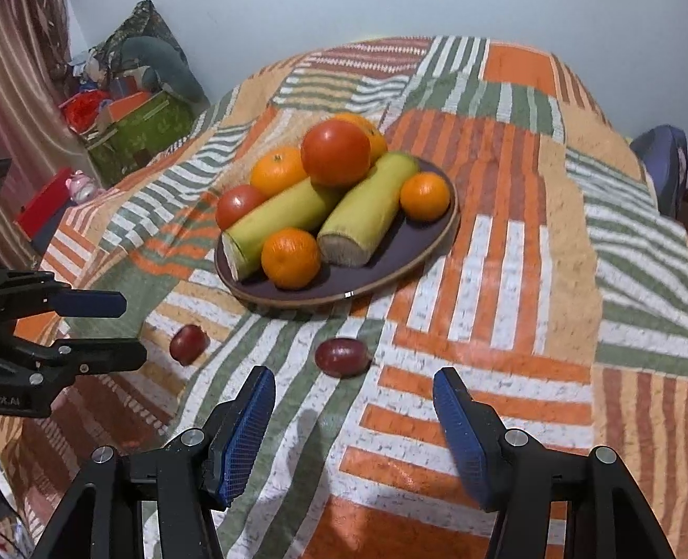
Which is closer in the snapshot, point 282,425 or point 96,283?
point 282,425

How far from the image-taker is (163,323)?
227 millimetres

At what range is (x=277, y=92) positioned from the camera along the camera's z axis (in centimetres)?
44.5

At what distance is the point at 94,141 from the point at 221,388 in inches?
67.23

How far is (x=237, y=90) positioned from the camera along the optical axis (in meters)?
0.515

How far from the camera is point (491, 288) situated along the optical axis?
0.174m

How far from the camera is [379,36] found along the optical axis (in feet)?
3.264

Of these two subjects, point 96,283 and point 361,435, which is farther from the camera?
point 96,283

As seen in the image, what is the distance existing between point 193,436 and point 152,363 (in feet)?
0.526

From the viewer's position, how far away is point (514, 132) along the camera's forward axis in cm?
30.0

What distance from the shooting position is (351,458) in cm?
13.1

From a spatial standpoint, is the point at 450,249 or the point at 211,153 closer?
the point at 450,249

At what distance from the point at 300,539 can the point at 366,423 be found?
0.065 m

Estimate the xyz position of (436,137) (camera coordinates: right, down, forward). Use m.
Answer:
(0.099, -0.156, 0.321)

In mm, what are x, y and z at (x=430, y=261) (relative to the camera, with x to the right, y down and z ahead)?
(53, -11, 196)

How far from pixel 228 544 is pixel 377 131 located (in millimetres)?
312

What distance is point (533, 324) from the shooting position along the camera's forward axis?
15.4 cm

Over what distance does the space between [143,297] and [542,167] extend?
42.0cm

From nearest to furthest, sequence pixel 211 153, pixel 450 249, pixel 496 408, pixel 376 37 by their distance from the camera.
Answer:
pixel 496 408
pixel 450 249
pixel 211 153
pixel 376 37

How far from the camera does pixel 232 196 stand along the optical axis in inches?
9.61

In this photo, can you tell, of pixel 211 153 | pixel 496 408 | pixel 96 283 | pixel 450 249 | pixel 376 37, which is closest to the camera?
pixel 496 408

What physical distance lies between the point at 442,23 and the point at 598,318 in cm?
123.8

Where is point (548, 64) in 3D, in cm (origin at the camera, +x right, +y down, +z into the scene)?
(34.5, -37.6, 38.1)
